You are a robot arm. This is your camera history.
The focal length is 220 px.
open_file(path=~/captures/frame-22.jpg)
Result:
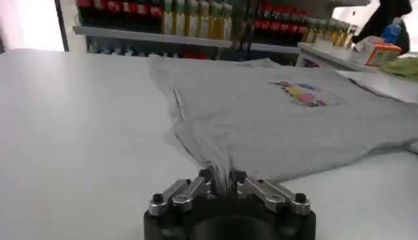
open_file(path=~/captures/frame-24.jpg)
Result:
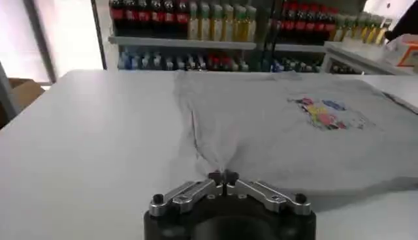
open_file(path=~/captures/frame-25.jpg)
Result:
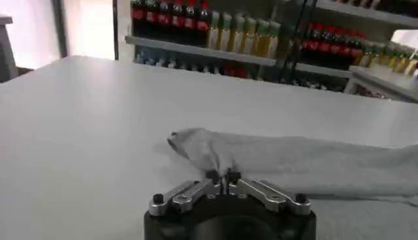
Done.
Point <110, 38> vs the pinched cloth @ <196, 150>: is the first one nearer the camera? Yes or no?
No
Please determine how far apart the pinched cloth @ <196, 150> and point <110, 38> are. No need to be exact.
About 1880 mm
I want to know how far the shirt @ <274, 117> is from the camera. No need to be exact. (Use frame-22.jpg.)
About 361 mm
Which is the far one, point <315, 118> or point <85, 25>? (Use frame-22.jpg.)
Point <85, 25>
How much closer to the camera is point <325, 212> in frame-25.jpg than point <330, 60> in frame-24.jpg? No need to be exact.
1113 mm
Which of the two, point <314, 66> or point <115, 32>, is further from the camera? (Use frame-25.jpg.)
Point <314, 66>
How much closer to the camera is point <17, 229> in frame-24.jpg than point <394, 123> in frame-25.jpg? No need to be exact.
267 mm
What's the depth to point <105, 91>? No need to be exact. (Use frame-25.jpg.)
About 379 mm
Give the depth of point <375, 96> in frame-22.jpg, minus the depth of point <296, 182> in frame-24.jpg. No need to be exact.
260 mm
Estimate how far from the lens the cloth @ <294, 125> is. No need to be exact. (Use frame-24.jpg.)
About 427 mm
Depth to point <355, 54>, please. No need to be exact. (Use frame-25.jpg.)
About 1360 mm
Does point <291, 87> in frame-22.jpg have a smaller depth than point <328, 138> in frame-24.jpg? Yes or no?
No
